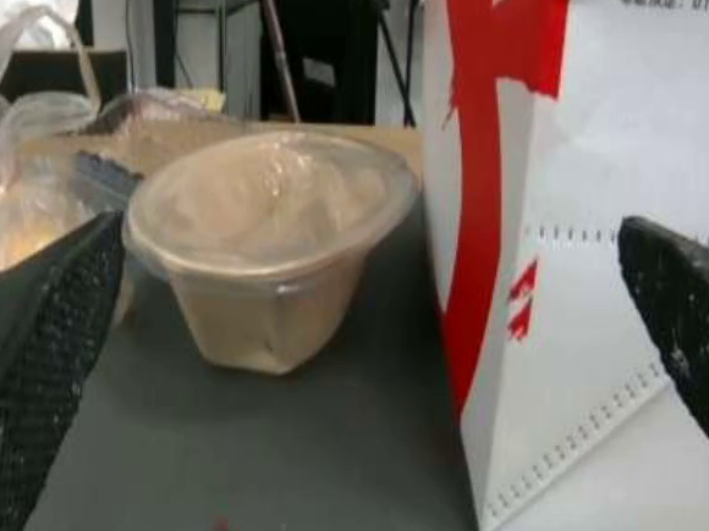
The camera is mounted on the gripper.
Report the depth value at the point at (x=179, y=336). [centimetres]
Approximately 35.9 centimetres.
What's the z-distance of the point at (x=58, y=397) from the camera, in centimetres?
Approximately 9.0 centimetres.
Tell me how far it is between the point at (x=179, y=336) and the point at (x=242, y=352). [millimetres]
Approximately 73 millimetres.
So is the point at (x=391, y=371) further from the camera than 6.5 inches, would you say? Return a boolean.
True
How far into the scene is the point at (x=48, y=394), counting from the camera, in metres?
Approximately 0.087 metres.
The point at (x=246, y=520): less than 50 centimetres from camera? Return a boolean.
True
